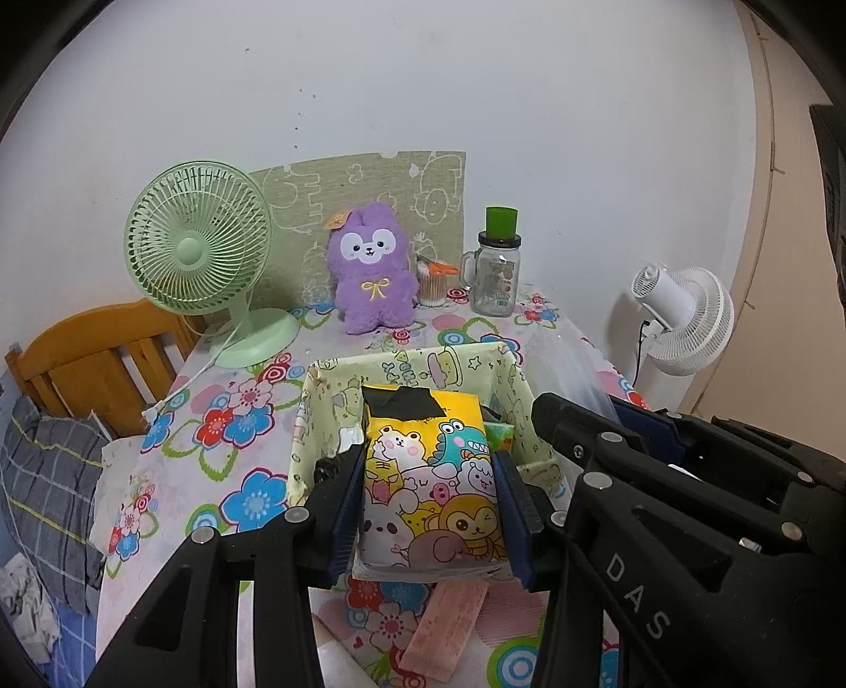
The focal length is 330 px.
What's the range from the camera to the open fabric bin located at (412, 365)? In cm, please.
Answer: 31.1 centimeters
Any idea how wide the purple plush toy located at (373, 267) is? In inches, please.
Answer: 5.1 inches
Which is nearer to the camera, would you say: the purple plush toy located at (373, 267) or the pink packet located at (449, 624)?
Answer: the pink packet
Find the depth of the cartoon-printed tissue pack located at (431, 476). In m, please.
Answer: 0.099 meters
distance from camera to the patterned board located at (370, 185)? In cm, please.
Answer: 50.2 centimeters
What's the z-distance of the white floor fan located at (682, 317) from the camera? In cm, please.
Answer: 57.4 centimeters
